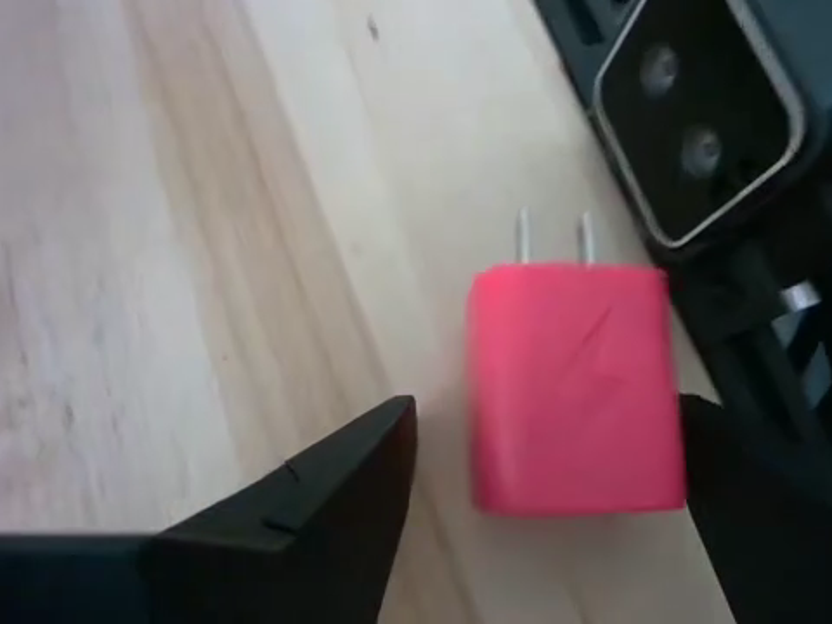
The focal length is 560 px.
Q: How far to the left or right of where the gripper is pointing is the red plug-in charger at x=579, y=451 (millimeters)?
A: 2 right
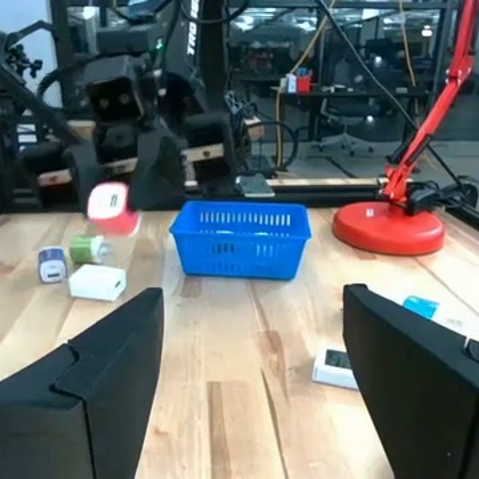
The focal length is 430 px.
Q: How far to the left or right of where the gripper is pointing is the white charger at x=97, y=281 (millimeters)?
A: 137 left
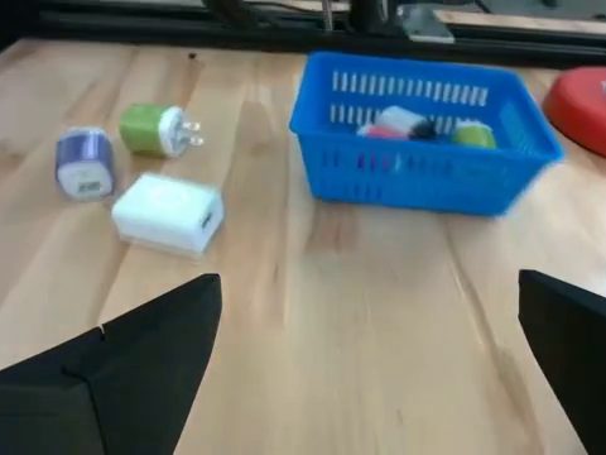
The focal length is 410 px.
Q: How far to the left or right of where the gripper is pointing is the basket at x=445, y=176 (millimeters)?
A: 50 right
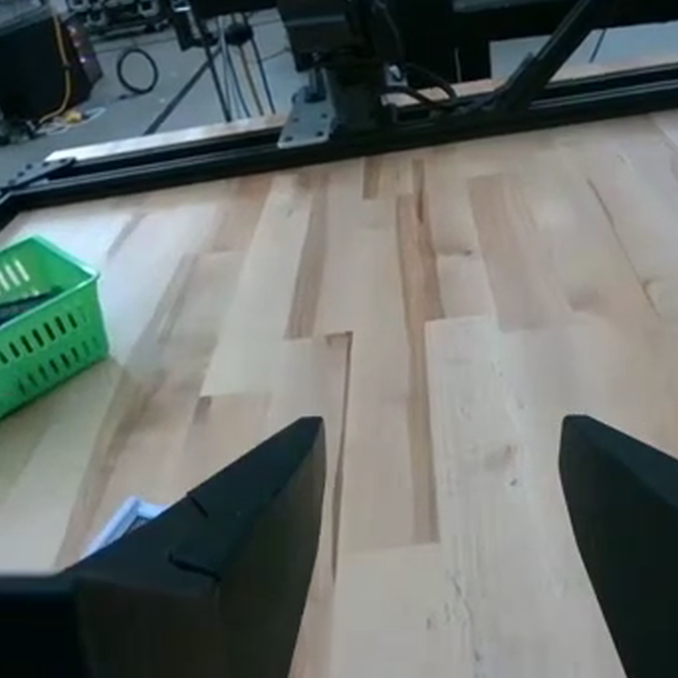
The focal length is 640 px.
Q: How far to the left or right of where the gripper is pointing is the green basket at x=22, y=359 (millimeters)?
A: 222 left
